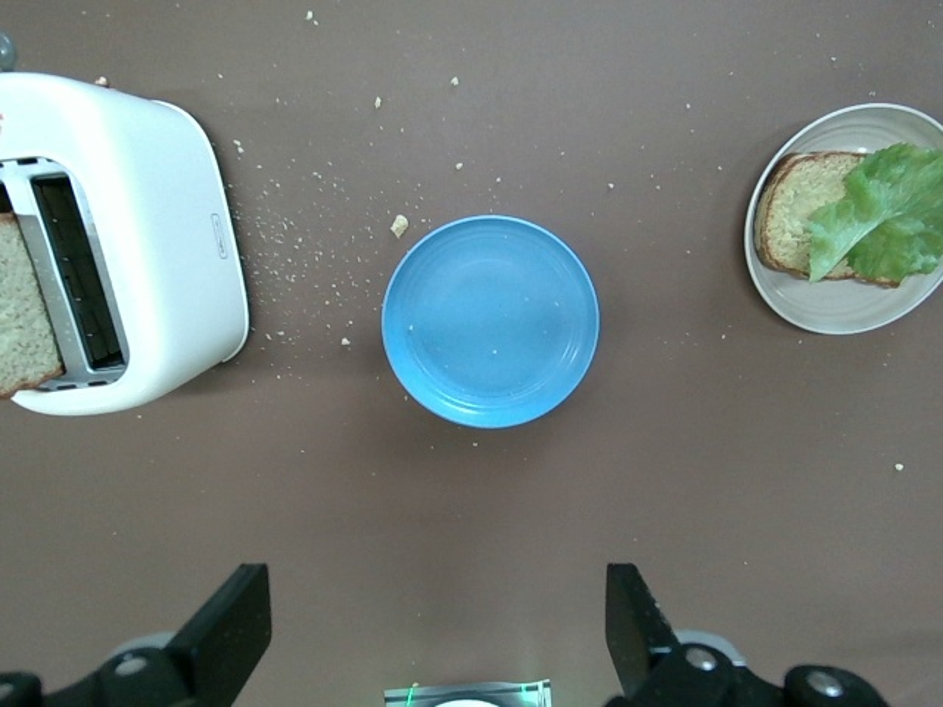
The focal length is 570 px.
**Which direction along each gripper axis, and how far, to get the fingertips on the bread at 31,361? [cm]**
27.8cm to the left, 4.3cm up, 20.6cm forward.

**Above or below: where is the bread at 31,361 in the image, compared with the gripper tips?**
Above.

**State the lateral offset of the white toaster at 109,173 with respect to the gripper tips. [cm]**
22.1cm to the left.

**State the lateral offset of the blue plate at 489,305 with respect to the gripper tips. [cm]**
2.2cm to the right.

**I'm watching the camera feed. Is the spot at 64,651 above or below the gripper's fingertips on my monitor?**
Below.

